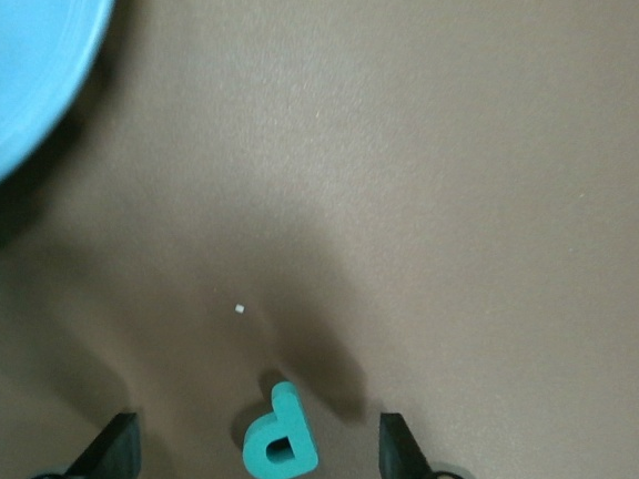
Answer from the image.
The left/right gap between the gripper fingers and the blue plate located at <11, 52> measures 7.5cm left.
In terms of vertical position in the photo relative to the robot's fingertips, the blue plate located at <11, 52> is further up.
